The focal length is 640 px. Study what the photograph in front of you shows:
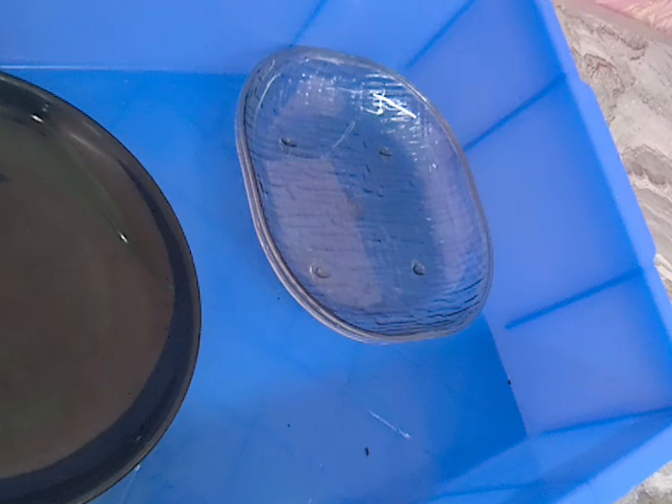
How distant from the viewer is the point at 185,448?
0.798 ft

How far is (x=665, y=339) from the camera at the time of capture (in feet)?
0.975

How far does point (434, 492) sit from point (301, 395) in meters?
0.082

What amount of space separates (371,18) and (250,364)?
171 millimetres

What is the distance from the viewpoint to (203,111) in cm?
30.9

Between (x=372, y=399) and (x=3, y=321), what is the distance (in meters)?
0.165

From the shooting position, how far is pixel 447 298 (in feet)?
1.087

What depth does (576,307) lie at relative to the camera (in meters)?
0.329

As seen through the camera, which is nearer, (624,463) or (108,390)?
(108,390)

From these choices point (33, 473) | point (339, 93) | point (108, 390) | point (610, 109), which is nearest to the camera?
point (33, 473)

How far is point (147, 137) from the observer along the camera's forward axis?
0.940 feet

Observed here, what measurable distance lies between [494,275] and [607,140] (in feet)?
0.265

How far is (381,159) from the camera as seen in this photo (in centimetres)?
35.7

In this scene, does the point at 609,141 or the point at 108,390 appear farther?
the point at 609,141

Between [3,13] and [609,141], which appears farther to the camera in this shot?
[609,141]

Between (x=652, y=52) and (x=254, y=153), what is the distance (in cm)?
50.9

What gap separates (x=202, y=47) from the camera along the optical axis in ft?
0.979

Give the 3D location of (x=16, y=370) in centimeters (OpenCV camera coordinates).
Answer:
(-10.4, 3.7, 20.2)

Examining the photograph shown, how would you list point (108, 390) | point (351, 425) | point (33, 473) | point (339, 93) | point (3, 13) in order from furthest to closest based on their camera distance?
point (339, 93), point (351, 425), point (3, 13), point (108, 390), point (33, 473)

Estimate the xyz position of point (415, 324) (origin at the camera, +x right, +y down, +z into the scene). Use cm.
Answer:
(3.8, 3.4, 31.0)

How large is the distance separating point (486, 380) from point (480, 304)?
48 mm

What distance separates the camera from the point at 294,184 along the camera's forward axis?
0.315 metres

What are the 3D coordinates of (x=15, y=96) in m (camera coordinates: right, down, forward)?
(-0.113, -0.050, 0.232)
